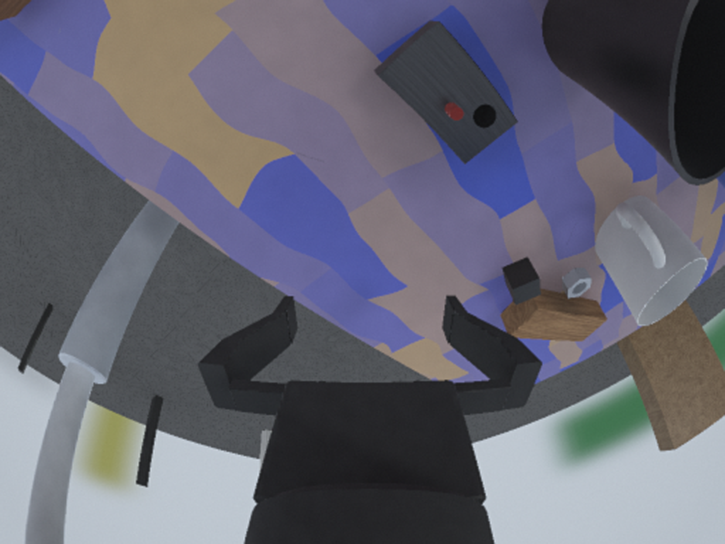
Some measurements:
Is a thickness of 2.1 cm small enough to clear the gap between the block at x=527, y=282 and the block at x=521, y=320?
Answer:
nope
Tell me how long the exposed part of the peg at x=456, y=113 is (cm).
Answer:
0.8 cm
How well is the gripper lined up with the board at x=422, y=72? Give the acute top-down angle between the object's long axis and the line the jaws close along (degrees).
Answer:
44 deg
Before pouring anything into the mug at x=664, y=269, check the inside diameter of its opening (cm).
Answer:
7.5 cm
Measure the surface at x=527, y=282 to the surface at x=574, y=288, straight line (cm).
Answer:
8.5 cm
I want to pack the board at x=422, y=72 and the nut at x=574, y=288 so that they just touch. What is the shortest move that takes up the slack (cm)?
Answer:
16.7 cm
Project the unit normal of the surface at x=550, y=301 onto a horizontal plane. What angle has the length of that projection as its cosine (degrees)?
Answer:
0 deg
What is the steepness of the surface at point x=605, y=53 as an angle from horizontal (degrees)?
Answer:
82 deg
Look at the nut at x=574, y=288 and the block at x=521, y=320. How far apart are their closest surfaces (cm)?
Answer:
0.6 cm
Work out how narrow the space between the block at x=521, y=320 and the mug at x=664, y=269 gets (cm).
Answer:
4.9 cm
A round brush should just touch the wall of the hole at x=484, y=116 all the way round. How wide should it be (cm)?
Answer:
1.2 cm
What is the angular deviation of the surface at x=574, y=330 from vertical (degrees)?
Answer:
90 deg
